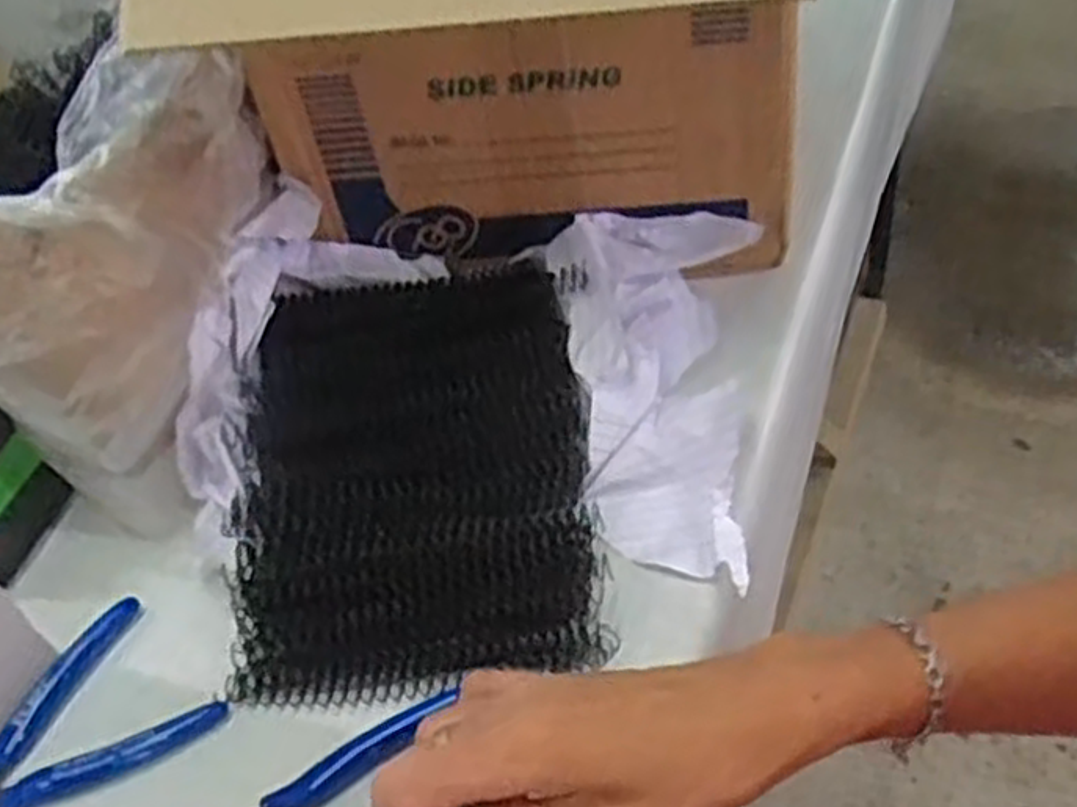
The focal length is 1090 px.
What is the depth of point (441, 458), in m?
0.54
